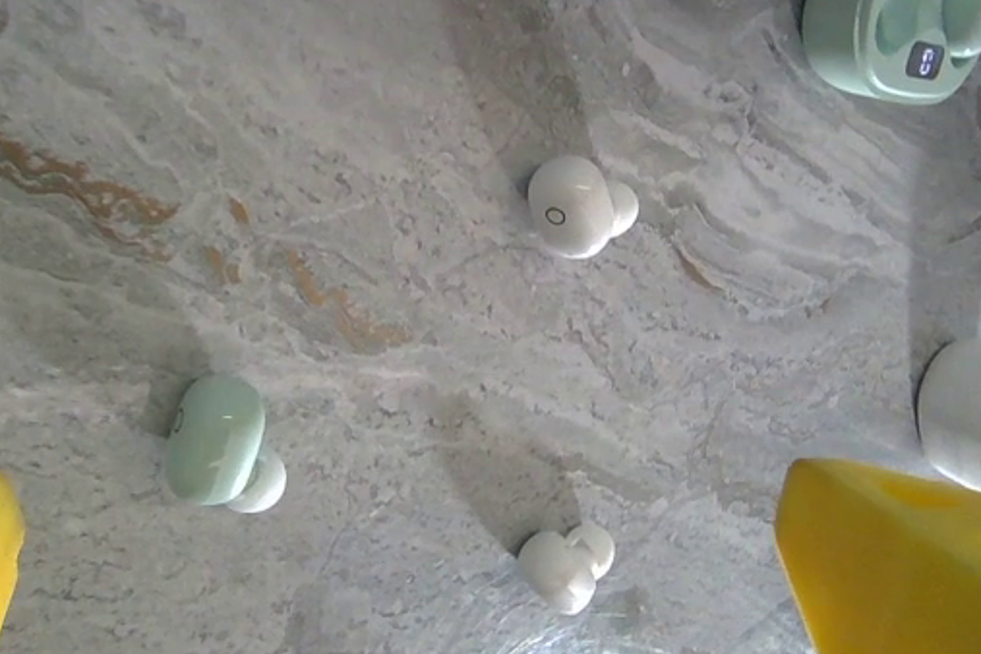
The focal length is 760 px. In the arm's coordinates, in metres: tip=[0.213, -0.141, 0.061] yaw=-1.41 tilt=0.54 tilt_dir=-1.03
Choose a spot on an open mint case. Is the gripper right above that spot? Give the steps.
Open mint case: at (906, 6)
Spot straight below the gripper: (254, 354)
Error right in the image ≈ 0.158 m
Error up in the image ≈ 0.061 m
Image right, in the arm's axes = (cos(yaw), sin(yaw)) = (cos(-1.41), sin(-1.41)) = (0.160, -0.987)
Image up, in the arm's axes = (-sin(yaw), cos(yaw)) = (0.987, 0.160)
Move = error right * image right + error up * image up = 0.158 * (0.160, -0.987) + 0.061 * (0.987, 0.160) = (0.085, -0.146) m
Target = tip + move = (0.213, -0.141) + (0.085, -0.146) = (0.298, -0.287) m
Length of the move = sqrt(0.085^2 + (-0.146)^2) = 0.169 m
Lined up (within 0.02 m)? 0.169 >= 0.02, so no
